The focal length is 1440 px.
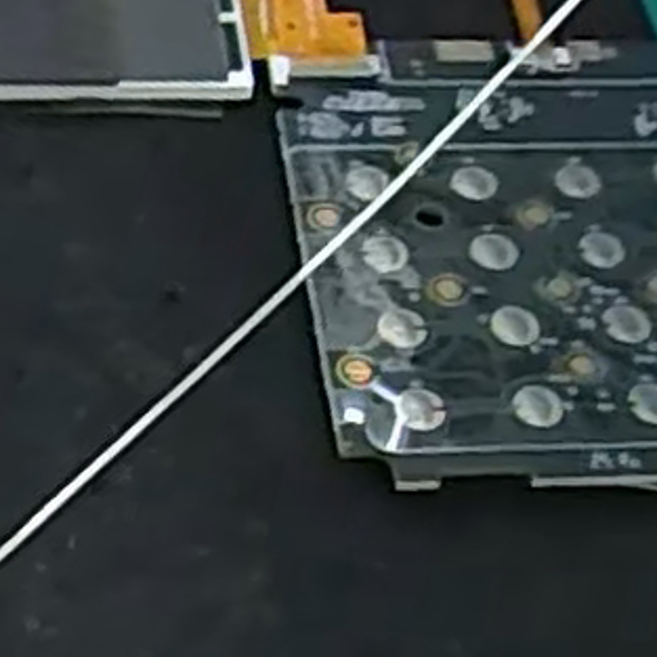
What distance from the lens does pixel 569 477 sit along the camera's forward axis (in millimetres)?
171

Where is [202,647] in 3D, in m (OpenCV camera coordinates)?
(-0.014, 0.035, 0.154)

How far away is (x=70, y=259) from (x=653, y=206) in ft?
0.26

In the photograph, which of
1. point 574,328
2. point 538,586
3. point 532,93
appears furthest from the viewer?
point 532,93

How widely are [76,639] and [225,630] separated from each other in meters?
0.02

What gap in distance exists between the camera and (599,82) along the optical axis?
0.22m

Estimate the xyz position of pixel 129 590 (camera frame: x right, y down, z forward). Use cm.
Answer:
(-2.2, 2.9, 15.8)

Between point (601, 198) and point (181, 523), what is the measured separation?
0.249 ft

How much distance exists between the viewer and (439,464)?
0.553 ft

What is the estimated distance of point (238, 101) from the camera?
8.19 inches

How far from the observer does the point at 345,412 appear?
0.562ft

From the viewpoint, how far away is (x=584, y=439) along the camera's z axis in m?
0.17

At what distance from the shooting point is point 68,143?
0.658ft

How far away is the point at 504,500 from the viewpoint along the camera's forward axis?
0.17 meters

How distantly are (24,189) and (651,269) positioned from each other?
0.273ft

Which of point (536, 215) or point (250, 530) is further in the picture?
point (536, 215)

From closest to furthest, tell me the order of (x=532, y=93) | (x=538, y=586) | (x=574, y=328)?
(x=538, y=586) < (x=574, y=328) < (x=532, y=93)

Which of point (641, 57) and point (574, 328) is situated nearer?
point (574, 328)

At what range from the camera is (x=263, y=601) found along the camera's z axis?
0.16 metres

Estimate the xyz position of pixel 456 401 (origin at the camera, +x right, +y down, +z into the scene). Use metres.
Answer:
(0.015, 0.009, 0.174)

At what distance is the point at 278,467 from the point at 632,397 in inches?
1.73

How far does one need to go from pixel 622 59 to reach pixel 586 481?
7.5 centimetres

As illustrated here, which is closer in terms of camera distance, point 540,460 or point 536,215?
point 540,460
